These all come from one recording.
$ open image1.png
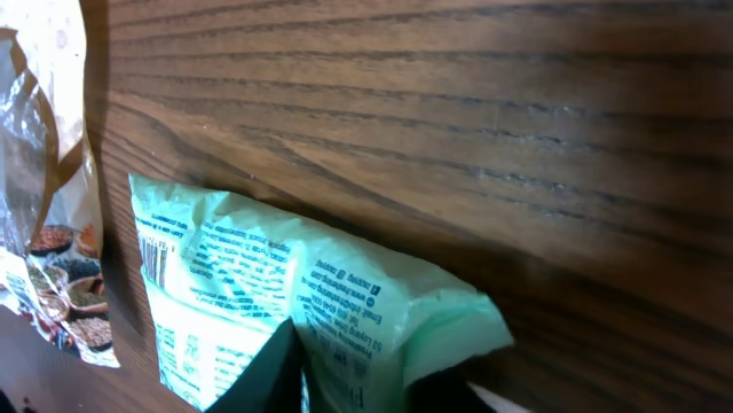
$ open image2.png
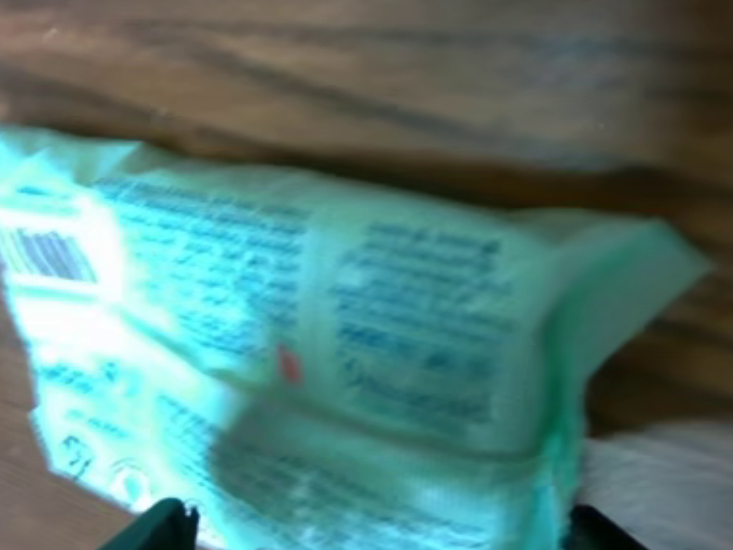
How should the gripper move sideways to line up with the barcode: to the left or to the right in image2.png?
left
